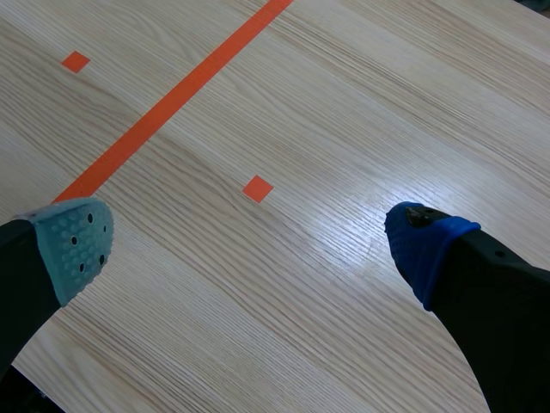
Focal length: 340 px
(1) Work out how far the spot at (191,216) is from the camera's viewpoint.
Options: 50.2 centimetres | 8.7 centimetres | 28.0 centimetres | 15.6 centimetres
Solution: 28.0 centimetres
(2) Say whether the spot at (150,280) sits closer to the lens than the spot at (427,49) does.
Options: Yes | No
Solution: Yes
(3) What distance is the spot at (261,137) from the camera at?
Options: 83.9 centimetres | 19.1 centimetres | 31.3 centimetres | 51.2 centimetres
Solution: 31.3 centimetres
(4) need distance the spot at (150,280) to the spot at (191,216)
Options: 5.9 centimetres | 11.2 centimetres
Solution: 5.9 centimetres
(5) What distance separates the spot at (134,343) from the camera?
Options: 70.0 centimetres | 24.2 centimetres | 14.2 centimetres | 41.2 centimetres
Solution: 24.2 centimetres
